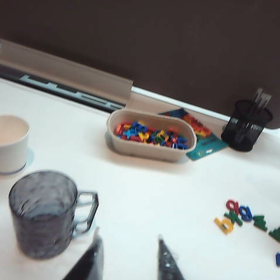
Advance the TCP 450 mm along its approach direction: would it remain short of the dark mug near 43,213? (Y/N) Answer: N.
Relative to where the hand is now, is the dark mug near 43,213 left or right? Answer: Left.
